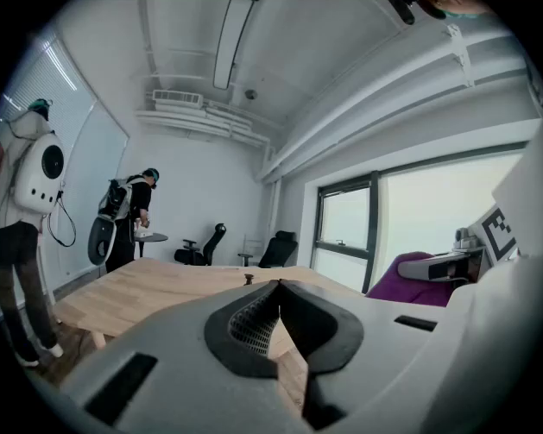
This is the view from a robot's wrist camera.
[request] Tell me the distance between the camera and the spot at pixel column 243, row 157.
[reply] 2.56 m
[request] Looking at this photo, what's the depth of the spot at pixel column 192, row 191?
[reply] 2.15 m
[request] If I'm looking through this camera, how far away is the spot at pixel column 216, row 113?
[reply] 1.86 m
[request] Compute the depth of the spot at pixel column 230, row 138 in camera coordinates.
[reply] 2.46 m
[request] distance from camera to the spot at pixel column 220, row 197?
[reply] 2.36 m
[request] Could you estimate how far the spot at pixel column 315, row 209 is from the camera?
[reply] 1.90 m
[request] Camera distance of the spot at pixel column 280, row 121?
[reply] 2.32 m
